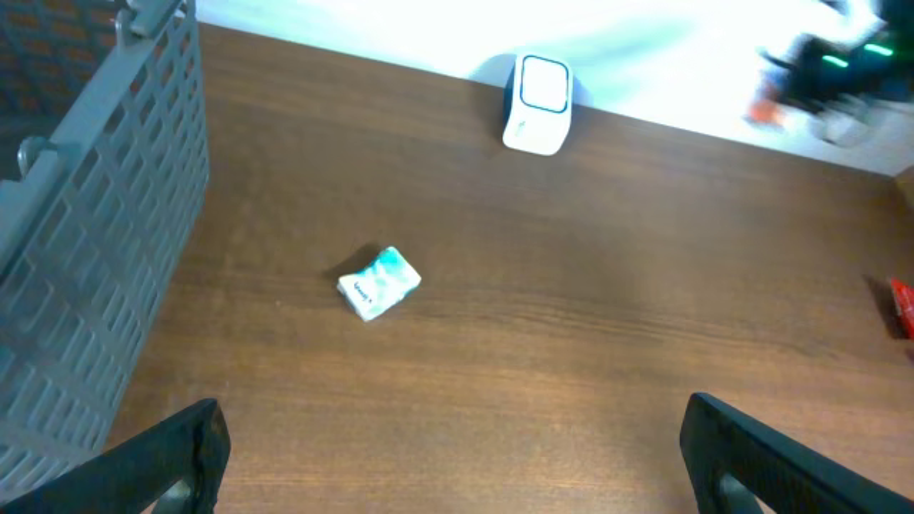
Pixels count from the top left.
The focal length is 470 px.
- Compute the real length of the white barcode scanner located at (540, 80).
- About 13.5 cm
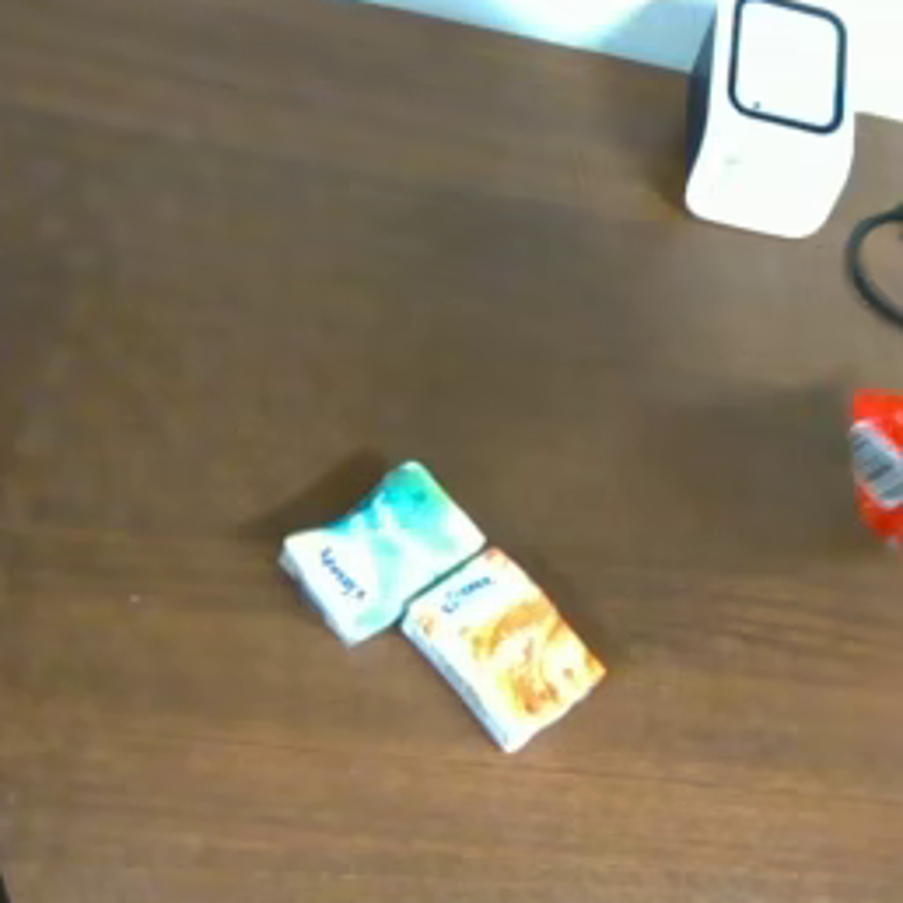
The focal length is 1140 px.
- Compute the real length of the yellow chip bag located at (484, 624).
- About 7.6 cm
